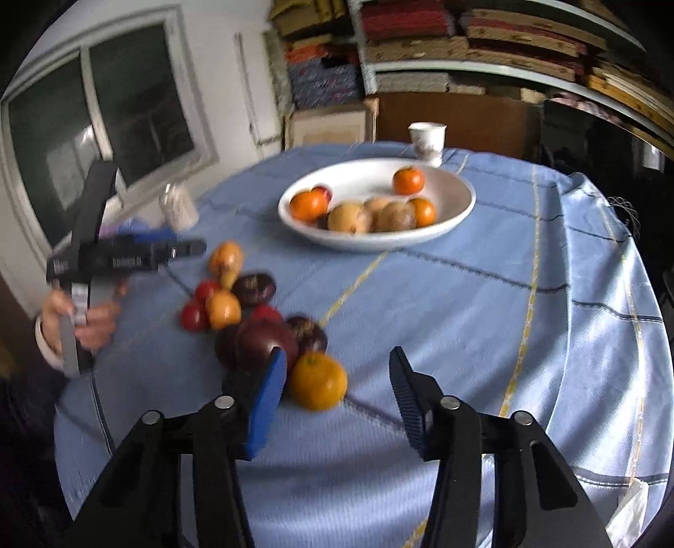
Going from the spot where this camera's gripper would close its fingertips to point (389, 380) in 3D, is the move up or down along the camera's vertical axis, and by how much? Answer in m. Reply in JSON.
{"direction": "down", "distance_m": 0.027}

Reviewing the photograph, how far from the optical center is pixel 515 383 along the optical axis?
0.136m

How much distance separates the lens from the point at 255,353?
0.140 meters

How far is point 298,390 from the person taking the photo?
0.145 m

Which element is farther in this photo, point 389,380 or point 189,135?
point 189,135

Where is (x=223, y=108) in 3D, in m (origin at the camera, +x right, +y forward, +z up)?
(-0.681, 1.149, 1.050)

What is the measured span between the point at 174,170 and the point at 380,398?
1561 mm

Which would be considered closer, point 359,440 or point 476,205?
point 359,440

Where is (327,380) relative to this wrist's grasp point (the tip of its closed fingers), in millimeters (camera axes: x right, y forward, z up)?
(-8, 13, -17)

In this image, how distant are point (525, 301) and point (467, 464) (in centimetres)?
19.9

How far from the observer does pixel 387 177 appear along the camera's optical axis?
39.7cm

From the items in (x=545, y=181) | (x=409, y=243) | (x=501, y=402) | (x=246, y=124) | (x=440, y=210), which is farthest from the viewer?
(x=246, y=124)

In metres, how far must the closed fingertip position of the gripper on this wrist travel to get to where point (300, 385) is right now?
0.035

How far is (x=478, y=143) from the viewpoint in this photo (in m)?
0.977

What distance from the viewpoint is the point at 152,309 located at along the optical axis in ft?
0.863

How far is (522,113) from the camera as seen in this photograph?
74.8 centimetres

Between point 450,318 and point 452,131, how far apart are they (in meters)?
1.232

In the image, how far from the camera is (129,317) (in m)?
0.260

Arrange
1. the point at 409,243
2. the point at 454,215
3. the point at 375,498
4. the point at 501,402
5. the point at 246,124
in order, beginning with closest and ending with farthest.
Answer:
the point at 375,498, the point at 501,402, the point at 409,243, the point at 454,215, the point at 246,124

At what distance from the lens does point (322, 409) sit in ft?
0.475

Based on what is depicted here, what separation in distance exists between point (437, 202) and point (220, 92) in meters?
1.517

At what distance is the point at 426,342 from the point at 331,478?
4.60 inches

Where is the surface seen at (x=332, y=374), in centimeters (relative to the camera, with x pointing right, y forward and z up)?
(-0.4, 14.5, -5.1)

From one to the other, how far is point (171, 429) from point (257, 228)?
33.6 centimetres

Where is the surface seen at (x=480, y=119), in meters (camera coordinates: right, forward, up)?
(0.665, 0.902, 0.790)

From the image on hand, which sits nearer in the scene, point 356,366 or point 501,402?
point 501,402

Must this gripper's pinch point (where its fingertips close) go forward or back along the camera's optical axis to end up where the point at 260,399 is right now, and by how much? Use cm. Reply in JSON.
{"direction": "back", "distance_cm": 5.0}
